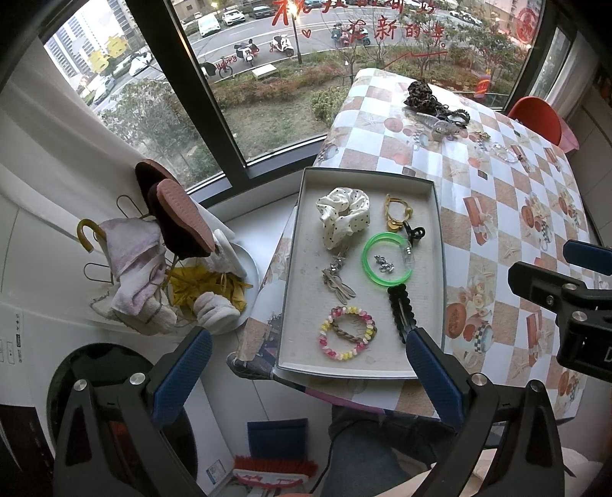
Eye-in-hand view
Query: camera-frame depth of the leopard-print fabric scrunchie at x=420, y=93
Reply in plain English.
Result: Roughly 39.5 centimeters from the viewpoint.
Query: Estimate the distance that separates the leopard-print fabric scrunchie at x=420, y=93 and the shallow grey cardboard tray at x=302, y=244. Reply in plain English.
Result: They're about 45.1 centimeters apart.
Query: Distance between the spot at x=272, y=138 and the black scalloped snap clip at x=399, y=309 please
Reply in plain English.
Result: Approximately 88.0 centimeters.
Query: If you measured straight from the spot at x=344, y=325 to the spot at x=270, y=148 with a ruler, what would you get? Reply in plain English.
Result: 84.5 centimeters or so.
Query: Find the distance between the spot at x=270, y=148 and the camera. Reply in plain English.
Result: Its depth is about 90.3 centimeters.
